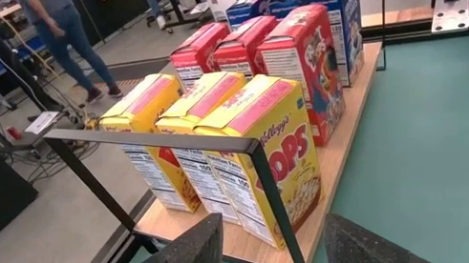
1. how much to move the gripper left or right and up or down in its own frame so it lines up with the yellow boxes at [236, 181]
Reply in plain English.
You'd move 0.7 in left and 1.0 in down.
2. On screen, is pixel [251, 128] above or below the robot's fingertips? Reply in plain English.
Pixel [251, 128] appears above the robot's fingertips in the 2D image.
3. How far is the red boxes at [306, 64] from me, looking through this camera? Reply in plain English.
Approximately 11.1 in.
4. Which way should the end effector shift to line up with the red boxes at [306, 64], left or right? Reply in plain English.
My answer: right.
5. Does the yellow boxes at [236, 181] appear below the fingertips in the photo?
No.
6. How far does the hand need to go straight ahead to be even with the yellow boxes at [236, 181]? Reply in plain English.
Close to 4.1 in.
